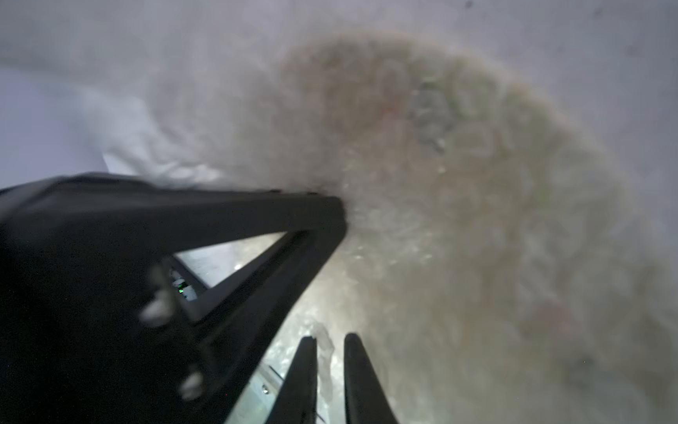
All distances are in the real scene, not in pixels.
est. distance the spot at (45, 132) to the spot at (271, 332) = 0.484 meters
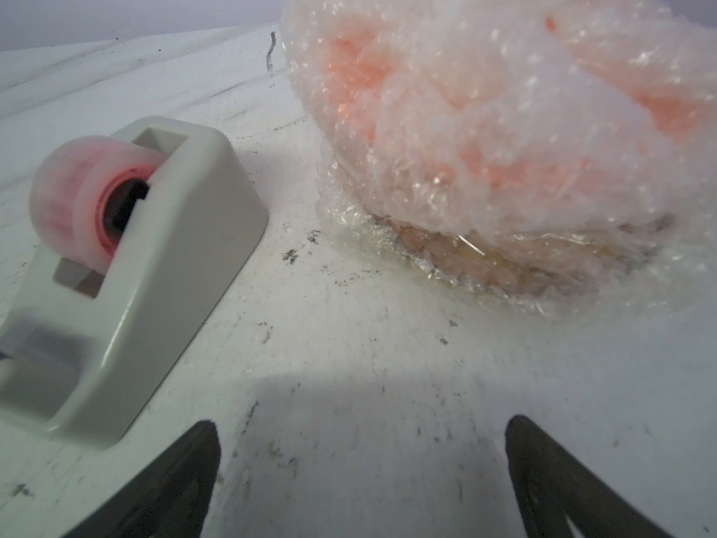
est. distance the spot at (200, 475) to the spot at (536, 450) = 0.094 meters
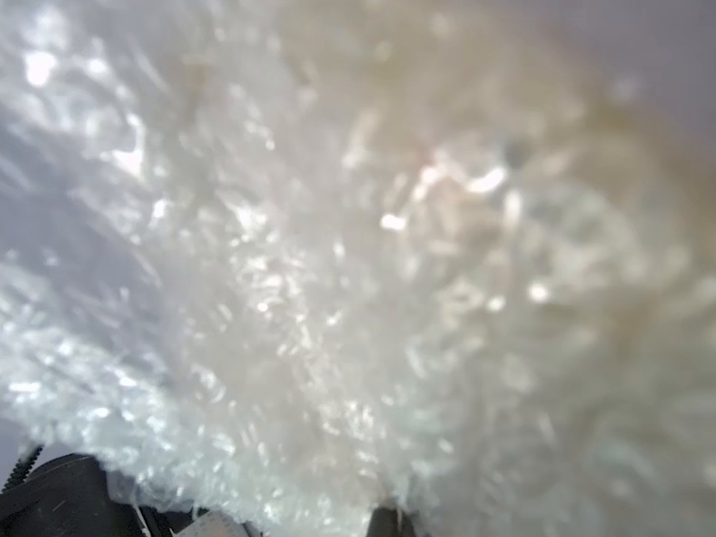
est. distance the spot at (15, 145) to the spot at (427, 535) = 0.090 meters
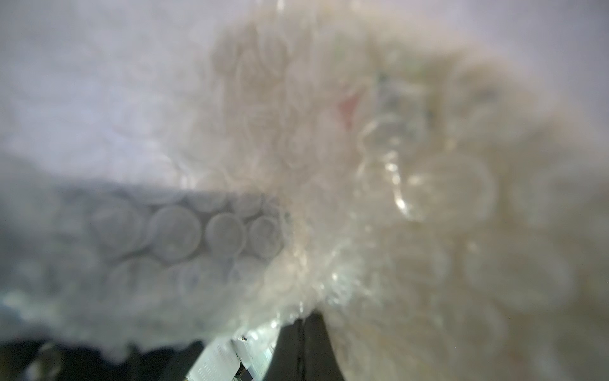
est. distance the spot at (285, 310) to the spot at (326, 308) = 0.015 meters
